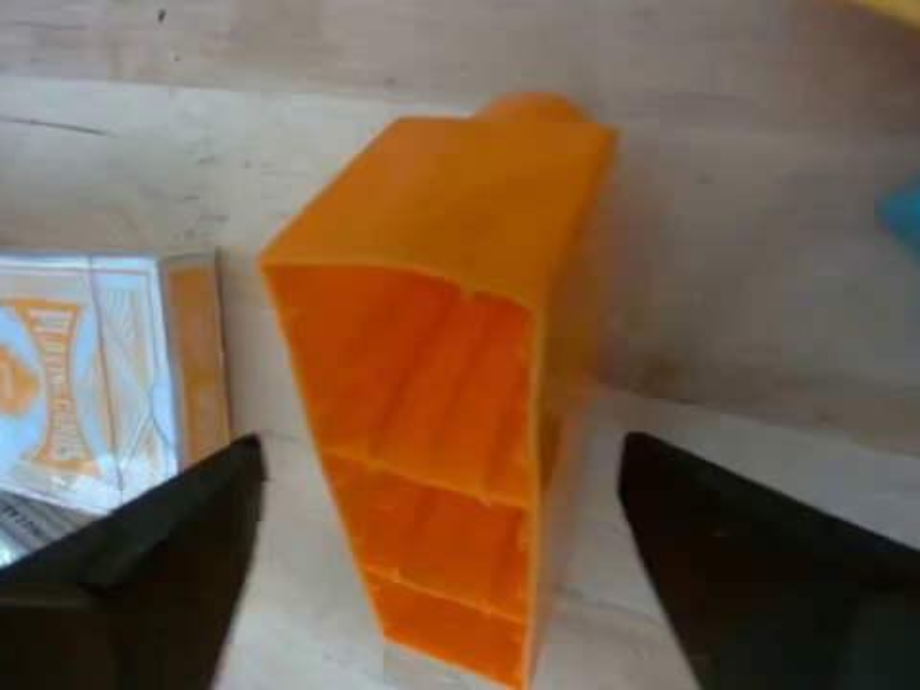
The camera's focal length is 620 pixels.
| the orange card pack at <58, 384> left/right from fingers | Left 87 mm |
| estimated depth of the orange card pack at <58, 384> | 143 mm |
